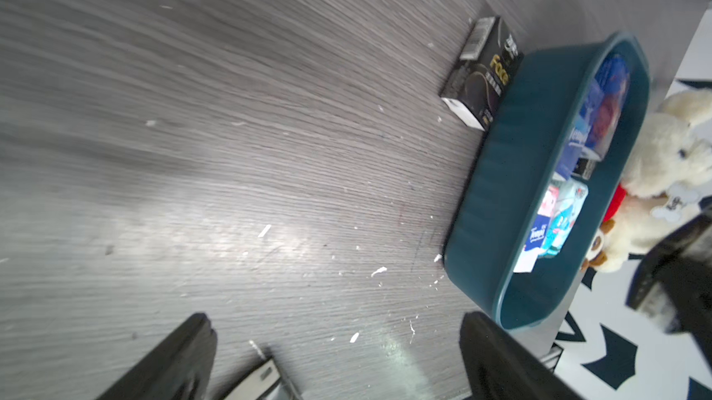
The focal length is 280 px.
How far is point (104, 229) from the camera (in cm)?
12.7
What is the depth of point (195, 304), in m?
0.158
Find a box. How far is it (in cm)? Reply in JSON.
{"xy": [490, 58], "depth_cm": 19.7}
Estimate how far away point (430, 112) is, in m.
0.213
